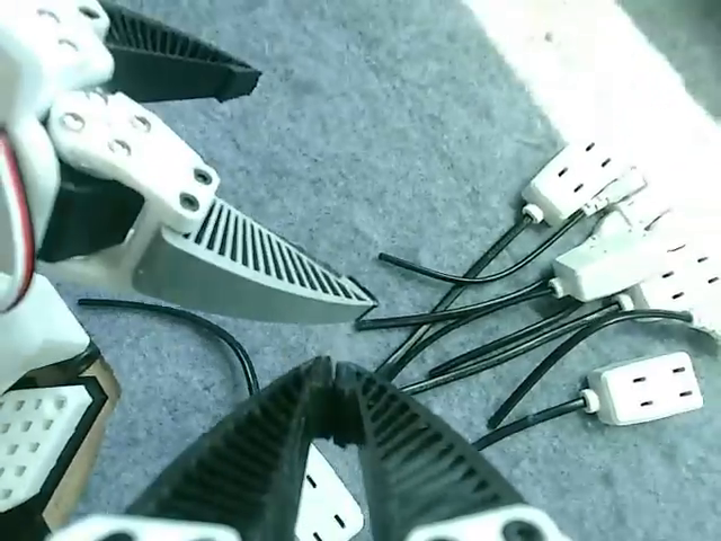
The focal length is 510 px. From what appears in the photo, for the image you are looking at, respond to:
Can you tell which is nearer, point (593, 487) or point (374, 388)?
point (374, 388)

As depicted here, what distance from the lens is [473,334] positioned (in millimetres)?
269

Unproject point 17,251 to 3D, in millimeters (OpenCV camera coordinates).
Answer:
(-75, -4, 107)

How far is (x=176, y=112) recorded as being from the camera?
0.27 metres

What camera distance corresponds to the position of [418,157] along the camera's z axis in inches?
11.18

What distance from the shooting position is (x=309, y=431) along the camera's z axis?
0.11 metres

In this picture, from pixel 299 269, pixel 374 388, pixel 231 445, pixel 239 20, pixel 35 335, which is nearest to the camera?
pixel 231 445

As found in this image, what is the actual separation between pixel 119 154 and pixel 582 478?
0.844 feet

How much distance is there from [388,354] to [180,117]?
0.552 ft

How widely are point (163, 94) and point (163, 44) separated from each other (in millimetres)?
15

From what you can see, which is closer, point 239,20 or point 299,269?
point 299,269

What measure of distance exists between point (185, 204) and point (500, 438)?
0.20 meters

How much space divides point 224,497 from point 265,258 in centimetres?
6.8

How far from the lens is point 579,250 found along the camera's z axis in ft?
0.88

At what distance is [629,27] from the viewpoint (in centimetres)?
31.4

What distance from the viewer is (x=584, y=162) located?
271 millimetres

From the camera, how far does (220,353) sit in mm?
256

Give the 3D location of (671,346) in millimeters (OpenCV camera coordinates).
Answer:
(163, 41, 279)

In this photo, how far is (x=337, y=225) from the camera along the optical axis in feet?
0.89

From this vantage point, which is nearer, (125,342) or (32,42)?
(32,42)

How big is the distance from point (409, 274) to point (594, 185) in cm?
10.8

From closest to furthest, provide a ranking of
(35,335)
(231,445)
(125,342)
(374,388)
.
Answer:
(231,445) < (374,388) < (35,335) < (125,342)

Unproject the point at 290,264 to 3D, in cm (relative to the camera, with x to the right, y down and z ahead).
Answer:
(-2.4, -0.2, 14.5)
